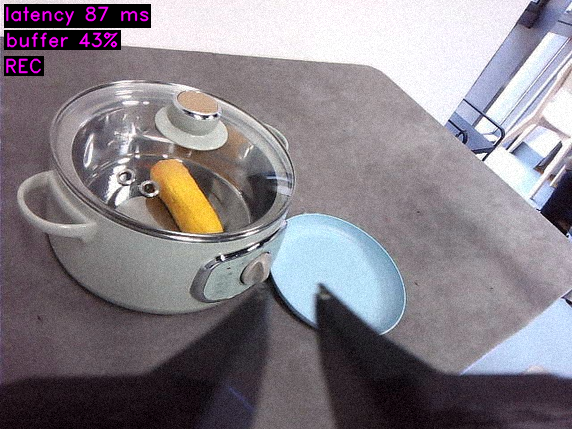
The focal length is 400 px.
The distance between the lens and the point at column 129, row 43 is 32.1 in.
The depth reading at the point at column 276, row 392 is 16.5 in.
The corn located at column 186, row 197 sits 17.4 in from the camera.
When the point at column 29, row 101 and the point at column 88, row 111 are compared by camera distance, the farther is the point at column 29, row 101.
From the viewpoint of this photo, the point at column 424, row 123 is 41.4 in away.
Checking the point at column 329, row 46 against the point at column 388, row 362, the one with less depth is the point at column 388, row 362.
